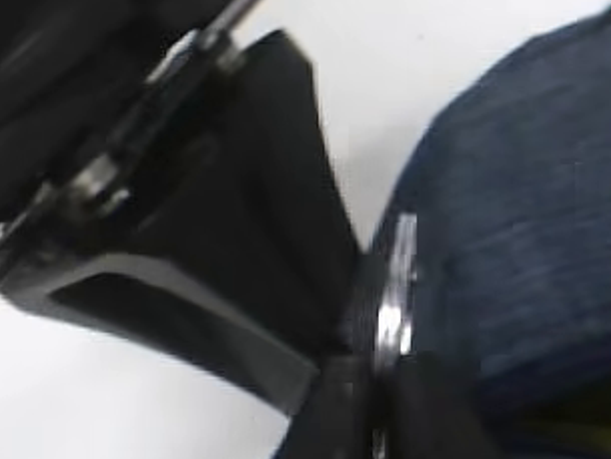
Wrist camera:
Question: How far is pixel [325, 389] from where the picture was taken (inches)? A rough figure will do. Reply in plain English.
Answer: Measured from the camera, pixel [325, 389] is 4 inches away.

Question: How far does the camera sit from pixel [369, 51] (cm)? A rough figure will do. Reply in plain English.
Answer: Pixel [369, 51] lies at roughly 41 centimetres from the camera.

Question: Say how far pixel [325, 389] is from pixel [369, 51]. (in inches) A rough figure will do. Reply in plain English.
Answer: The distance separating pixel [325, 389] and pixel [369, 51] is roughly 13 inches.

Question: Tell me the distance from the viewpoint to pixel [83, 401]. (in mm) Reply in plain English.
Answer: Pixel [83, 401] is at a depth of 317 millimetres.

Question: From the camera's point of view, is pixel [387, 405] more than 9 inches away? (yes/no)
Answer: no

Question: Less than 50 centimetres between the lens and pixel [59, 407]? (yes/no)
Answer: yes

